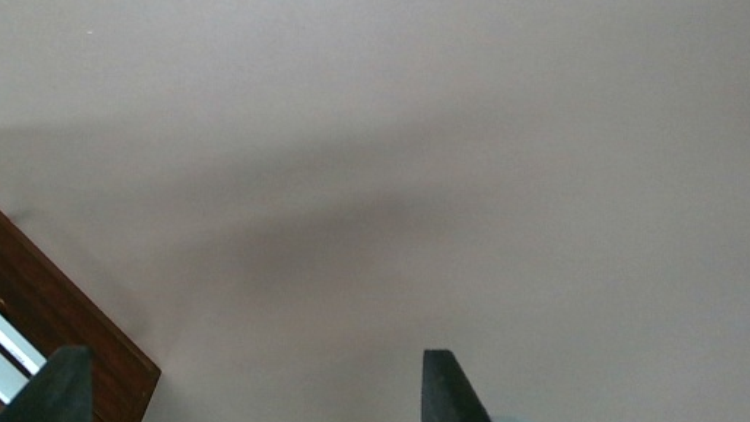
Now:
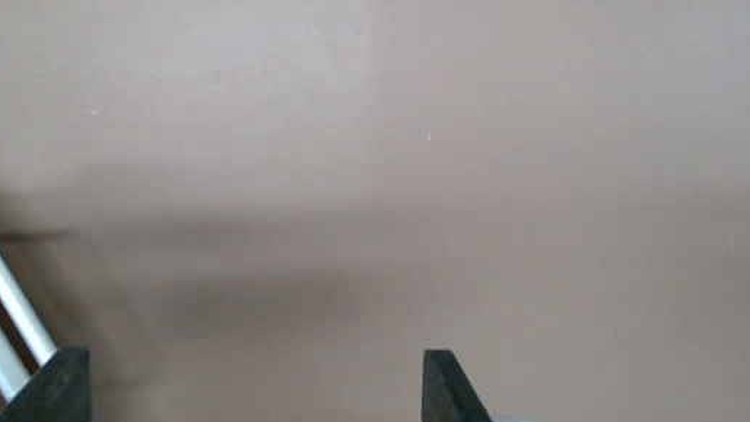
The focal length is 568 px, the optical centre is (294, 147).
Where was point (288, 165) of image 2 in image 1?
[293, 44]
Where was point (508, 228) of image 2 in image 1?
[538, 62]
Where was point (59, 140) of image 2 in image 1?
[65, 67]
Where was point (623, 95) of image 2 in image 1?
out of view
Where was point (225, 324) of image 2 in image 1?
[266, 214]
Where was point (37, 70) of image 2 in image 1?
[26, 1]
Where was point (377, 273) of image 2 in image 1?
[407, 136]
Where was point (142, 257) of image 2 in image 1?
[172, 165]
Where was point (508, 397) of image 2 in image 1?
[566, 236]
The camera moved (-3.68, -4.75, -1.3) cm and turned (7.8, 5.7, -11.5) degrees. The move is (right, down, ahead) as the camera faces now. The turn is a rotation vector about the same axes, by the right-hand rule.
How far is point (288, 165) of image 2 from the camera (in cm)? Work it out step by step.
In image 1: (293, 44)
Lens distortion: small
Without the rotation = (293, 44) rotated by (-7.8, -5.7, 11.5) degrees = (250, 118)
Parallax in y = 118 - 165 = -47 px
Pixels from centre = 118 - 147 = -29 px
Depth = (focal length · move down - pixels from centre · move ahead) / parallax = (568 · (-4.75) - (-29) · (-1.3)) / (-47) = (-2698 - 37.7) / (-47) = -2735.7 / (-47) = 58.2 cm
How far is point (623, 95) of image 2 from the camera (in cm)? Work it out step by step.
In image 1: out of view, so can't triangulate
Depth ≈ 57.7 cm
